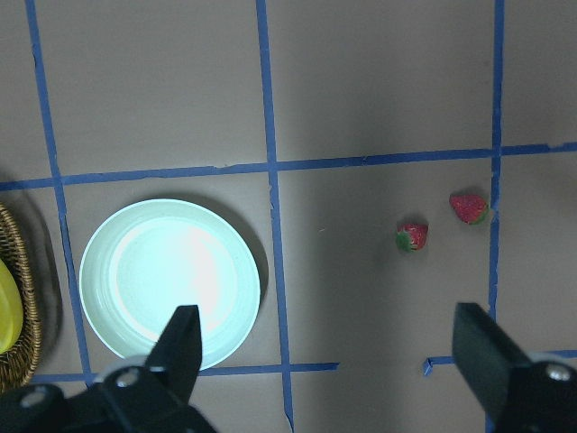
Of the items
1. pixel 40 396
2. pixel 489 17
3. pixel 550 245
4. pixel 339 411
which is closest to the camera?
pixel 40 396

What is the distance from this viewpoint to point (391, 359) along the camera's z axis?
48.0 centimetres

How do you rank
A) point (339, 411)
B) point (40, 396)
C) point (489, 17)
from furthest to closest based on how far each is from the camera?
point (339, 411), point (489, 17), point (40, 396)

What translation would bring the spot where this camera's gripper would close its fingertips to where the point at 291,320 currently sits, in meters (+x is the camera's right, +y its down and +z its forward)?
(-0.016, 0.081, 0.318)

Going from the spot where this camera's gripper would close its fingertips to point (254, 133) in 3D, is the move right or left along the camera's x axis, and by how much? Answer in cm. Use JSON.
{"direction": "left", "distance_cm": 5.5}

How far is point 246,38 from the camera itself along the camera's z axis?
43.3 centimetres

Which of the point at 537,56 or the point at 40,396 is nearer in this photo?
the point at 40,396

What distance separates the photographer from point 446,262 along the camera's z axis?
0.46 meters

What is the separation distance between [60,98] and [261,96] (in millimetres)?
214

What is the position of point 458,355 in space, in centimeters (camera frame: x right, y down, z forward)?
(5.4, 4.7, 14.1)

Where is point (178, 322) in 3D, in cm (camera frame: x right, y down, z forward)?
(-3.6, 3.3, 12.9)

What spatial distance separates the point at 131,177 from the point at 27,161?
0.377 ft

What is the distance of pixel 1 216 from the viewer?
439 mm

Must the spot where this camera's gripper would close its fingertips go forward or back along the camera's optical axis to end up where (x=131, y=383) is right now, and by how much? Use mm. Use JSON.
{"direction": "back", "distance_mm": 63}

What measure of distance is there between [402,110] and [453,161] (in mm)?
77

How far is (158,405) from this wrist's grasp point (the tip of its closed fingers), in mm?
84

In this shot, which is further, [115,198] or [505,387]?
[115,198]

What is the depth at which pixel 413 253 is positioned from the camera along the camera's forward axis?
461 mm

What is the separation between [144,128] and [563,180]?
44.9cm

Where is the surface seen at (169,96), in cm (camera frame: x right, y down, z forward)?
(-13.3, -12.5, 44.4)

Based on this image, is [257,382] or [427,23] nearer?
[427,23]

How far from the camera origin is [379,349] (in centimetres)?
47.9

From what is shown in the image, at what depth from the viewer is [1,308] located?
17.27 inches

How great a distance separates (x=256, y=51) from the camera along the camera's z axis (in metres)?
0.43

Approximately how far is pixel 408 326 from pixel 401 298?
34mm

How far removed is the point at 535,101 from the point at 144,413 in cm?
47.7

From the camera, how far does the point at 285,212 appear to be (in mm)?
459
